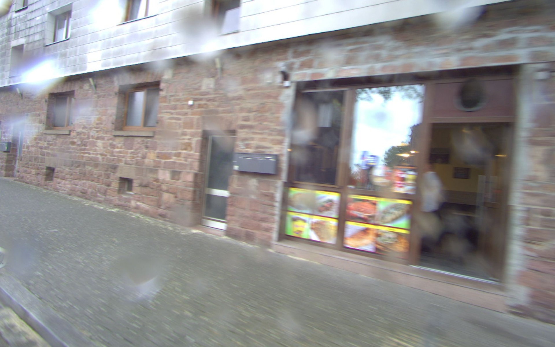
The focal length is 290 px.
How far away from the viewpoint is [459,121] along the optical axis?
4.11 meters

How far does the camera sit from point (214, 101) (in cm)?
608

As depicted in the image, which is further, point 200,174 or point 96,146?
point 96,146

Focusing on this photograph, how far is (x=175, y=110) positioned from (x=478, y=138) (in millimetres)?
8980

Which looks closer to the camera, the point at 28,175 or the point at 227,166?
the point at 227,166

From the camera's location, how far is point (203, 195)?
641 centimetres

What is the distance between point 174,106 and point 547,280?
708 cm

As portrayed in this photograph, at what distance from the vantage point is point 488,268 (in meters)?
4.36

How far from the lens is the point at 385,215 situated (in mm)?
4596

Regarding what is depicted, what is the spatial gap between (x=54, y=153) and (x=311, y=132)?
8.86 m

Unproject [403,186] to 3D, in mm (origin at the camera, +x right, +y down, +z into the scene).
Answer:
(1978, 83, 4522)

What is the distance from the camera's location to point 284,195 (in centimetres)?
528

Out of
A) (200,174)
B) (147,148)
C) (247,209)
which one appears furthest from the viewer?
(147,148)

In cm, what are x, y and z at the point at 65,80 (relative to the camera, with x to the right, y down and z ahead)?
(-683, -310, 914)

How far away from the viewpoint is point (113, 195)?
24.5ft

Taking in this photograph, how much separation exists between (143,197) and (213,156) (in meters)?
1.92

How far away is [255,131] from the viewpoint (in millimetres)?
5529

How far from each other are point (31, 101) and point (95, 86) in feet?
13.2

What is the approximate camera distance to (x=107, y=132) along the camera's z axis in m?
7.95

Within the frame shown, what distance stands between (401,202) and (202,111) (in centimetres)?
441

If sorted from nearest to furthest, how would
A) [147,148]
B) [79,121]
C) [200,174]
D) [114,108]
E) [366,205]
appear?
[366,205], [200,174], [147,148], [114,108], [79,121]

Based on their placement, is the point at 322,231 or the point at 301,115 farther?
the point at 301,115

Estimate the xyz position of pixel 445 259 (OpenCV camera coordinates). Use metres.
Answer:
(3.01, 1.36, 5.15)
